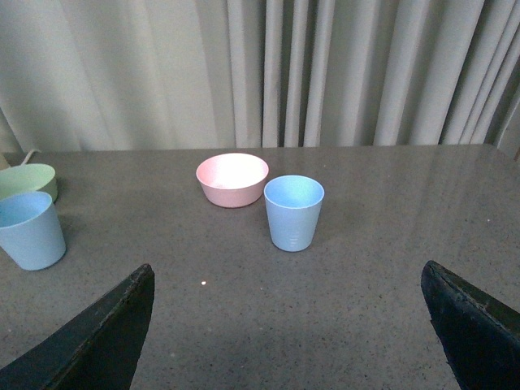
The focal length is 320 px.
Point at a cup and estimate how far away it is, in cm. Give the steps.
Location: (293, 195)
Opposite edges: (294, 175), (294, 251)
Apparent span = 251 - 175 = 76 px
Actual span ≈ 10.3 cm
Depth = focal length * actual span / apparent span = 320 * 10.3 / 76 = 43.4 cm
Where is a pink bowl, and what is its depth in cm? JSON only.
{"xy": [231, 178], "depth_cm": 59.6}
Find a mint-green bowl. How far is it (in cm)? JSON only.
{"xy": [26, 178], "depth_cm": 57.8}
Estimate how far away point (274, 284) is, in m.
0.39
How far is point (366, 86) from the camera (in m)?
0.66
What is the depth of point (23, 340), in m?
0.33
